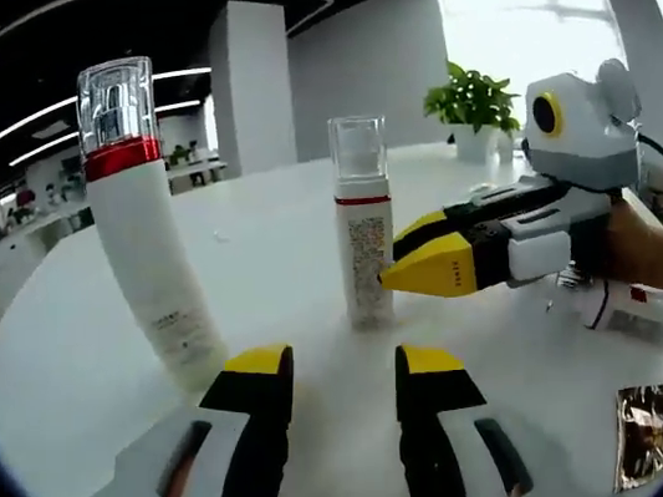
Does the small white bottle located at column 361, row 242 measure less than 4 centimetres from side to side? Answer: Yes.
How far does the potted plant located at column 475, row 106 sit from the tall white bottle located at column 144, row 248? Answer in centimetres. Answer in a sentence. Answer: distance from the tall white bottle located at column 144, row 248 to the potted plant located at column 475, row 106 is roughly 95.8 centimetres
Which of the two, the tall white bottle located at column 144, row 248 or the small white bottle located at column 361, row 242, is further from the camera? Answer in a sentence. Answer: For the tall white bottle located at column 144, row 248 versus the small white bottle located at column 361, row 242, the deeper object is the small white bottle.
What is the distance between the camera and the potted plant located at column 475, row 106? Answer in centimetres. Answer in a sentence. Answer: The potted plant located at column 475, row 106 sits 74.8 centimetres from the camera.
